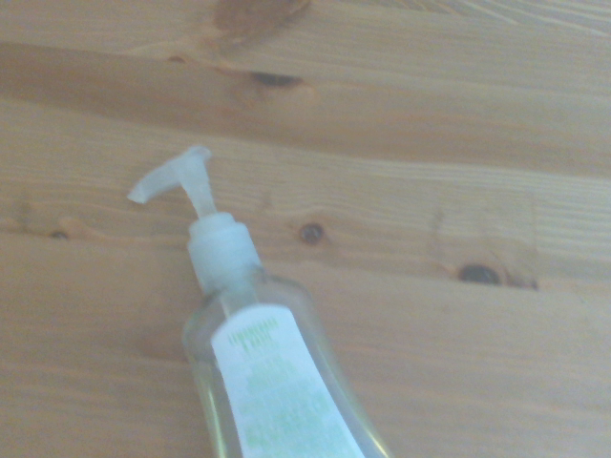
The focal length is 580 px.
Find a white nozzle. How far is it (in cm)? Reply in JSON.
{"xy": [185, 171], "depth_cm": 25.7}
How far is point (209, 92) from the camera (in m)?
0.271
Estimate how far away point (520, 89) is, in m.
0.283
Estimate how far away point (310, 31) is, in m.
0.284
